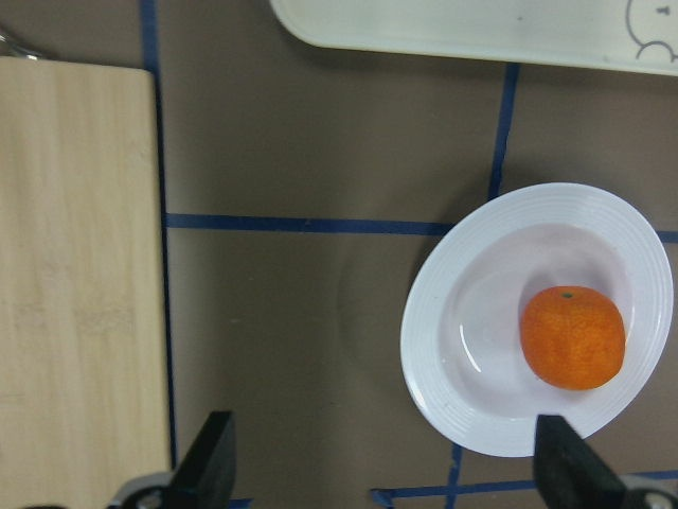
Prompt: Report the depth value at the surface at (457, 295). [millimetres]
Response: 363 millimetres

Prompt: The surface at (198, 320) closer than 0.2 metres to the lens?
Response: No

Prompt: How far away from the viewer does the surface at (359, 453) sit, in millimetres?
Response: 413 millimetres

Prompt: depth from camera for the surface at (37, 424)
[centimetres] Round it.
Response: 35 centimetres

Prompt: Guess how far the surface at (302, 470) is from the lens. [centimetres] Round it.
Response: 41 centimetres

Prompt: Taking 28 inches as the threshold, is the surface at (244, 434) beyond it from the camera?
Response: No

